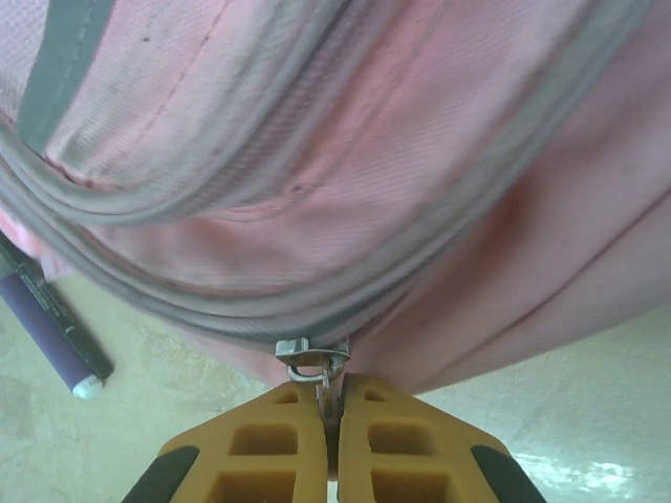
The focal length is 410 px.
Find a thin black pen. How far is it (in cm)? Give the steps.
Location: (47, 299)
Edges: (25, 328), (63, 300)
Apparent size = sqrt((63 - 25)^2 + (328 - 300)^2) = 47 px
Actual size: about 2.6 cm
Depth = focal length * actual size / apparent size = 410 * 2.6 / 47 = 22.7 cm
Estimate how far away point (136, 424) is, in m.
0.220
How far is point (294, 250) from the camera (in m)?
0.092
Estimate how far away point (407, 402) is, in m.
0.078
